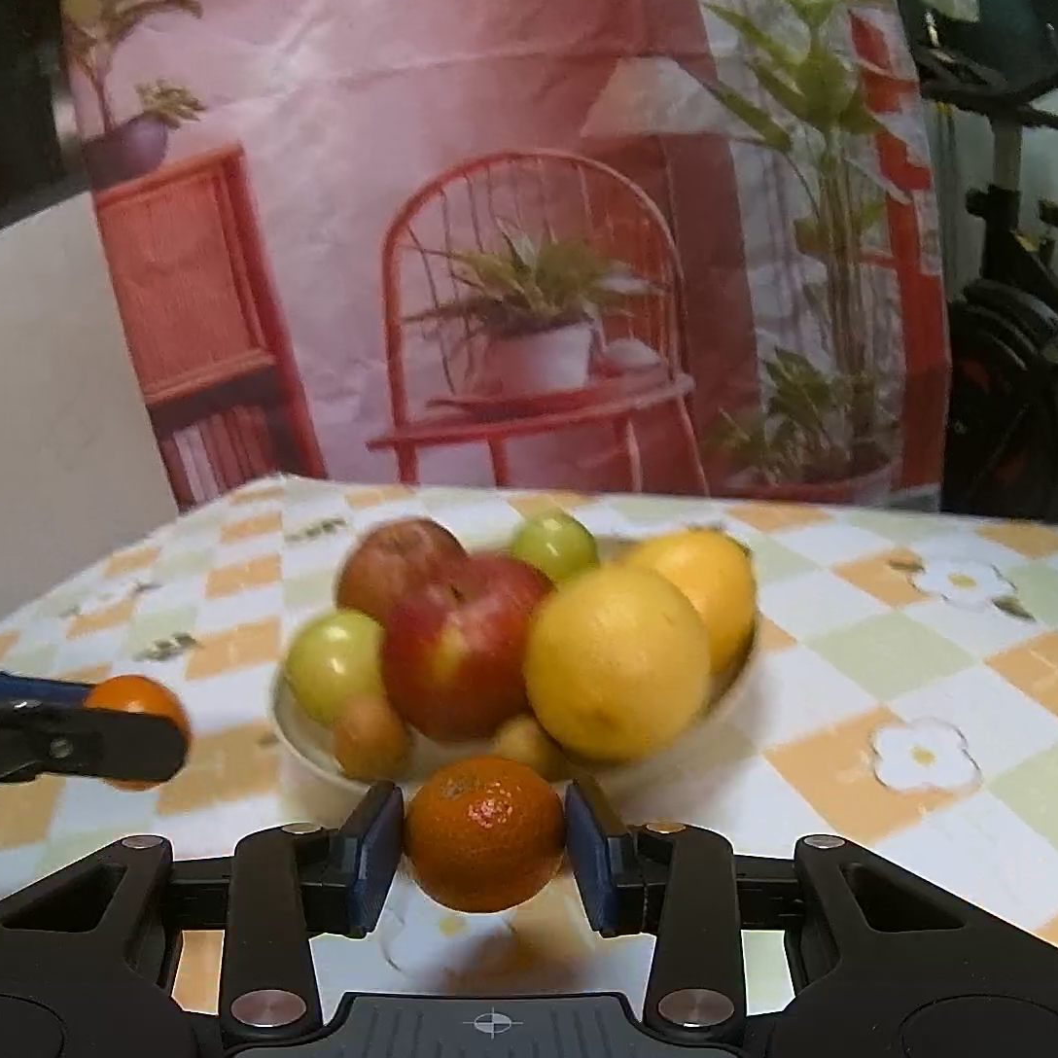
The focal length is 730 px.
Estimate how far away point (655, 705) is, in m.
0.192
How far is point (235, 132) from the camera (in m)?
0.712
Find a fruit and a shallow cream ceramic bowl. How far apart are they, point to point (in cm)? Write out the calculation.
Fruit: at (481, 826), depth ~ 13.1 cm
Shallow cream ceramic bowl: at (303, 737), depth ~ 26.1 cm
Offset across the image ~ 6.6 cm
Depth offset = 26.1 - 13.1 = 13.0 cm
Total distance = sqrt(offset across the image**2 + depth offset**2) = sqrt(6.6**2 + 13.0**2) = 14.6 cm
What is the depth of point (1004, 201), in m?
0.806
